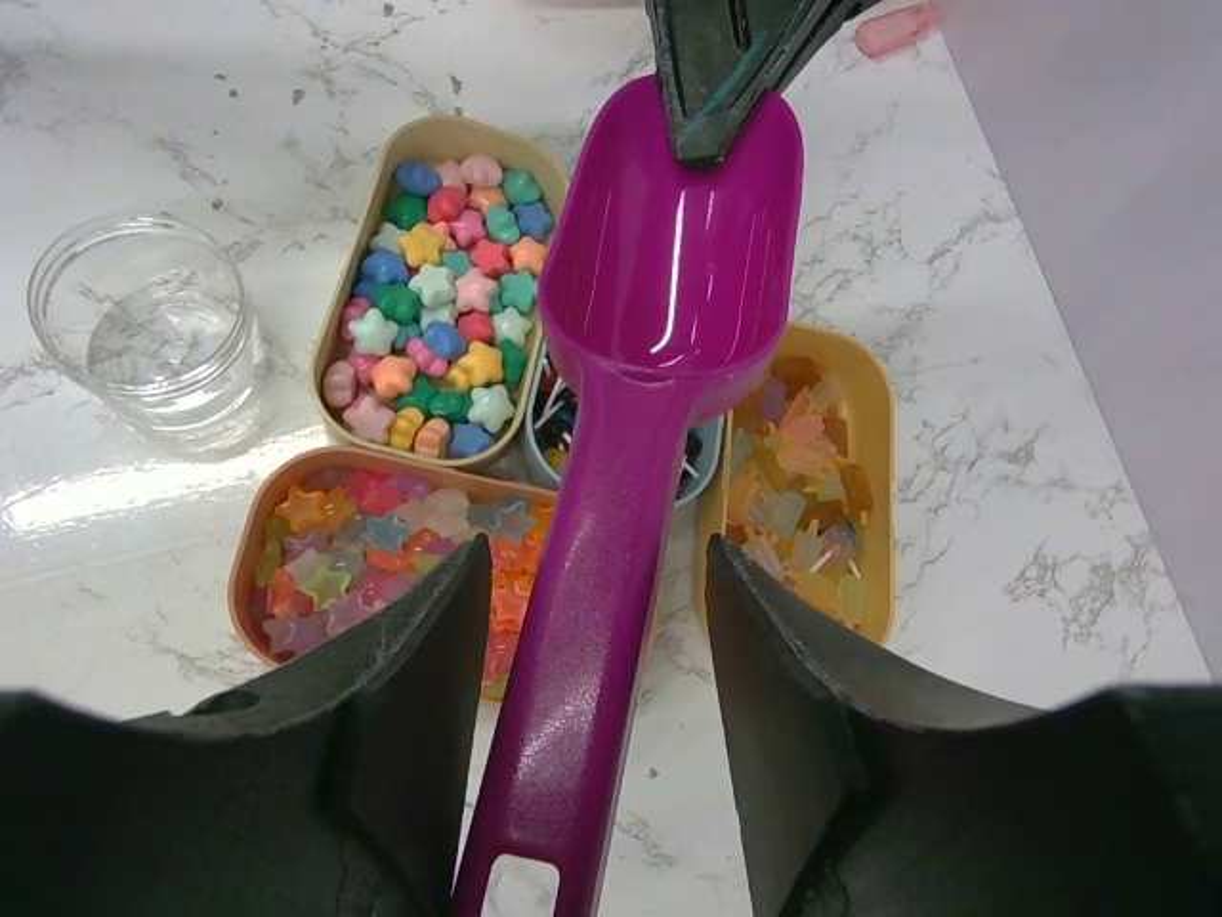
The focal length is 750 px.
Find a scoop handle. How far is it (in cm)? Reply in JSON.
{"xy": [548, 791], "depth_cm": 11.3}
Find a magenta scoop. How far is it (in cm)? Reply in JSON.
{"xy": [663, 291], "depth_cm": 20.3}
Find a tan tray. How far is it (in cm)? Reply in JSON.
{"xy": [440, 138], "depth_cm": 40.7}
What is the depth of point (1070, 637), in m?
0.473
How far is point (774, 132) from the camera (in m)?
0.207
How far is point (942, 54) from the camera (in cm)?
57.9
